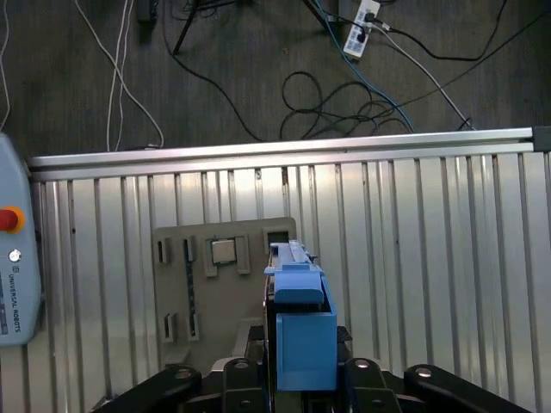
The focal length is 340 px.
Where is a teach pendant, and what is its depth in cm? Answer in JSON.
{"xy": [14, 275], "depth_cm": 46.2}
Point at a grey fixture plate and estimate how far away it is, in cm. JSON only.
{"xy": [186, 292], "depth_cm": 49.2}
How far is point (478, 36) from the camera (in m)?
1.384
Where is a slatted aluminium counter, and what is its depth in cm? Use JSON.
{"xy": [430, 257], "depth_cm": 51.2}
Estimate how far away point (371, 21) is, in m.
1.345
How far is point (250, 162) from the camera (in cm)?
50.9
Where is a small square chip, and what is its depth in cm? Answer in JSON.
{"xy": [224, 251], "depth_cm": 48.8}
